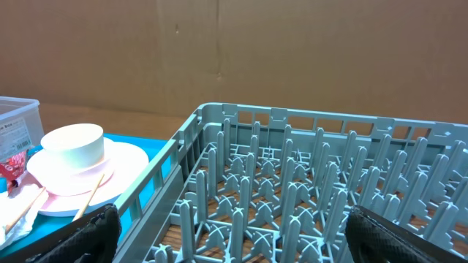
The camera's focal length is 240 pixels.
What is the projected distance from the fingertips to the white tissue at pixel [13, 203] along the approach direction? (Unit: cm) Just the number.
16.6

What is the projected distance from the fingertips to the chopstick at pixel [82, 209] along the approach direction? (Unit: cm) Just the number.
15.9

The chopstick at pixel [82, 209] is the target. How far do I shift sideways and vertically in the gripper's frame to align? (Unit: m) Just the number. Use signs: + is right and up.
[-0.193, -0.146]

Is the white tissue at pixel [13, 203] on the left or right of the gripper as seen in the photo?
left

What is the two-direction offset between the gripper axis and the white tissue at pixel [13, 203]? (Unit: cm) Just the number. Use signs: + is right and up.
[-28.7, -14.3]

